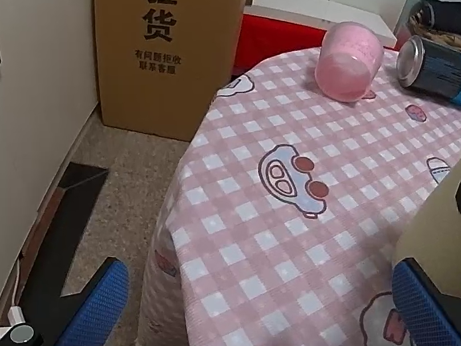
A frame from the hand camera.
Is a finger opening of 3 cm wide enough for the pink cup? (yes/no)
no

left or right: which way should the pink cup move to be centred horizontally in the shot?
left

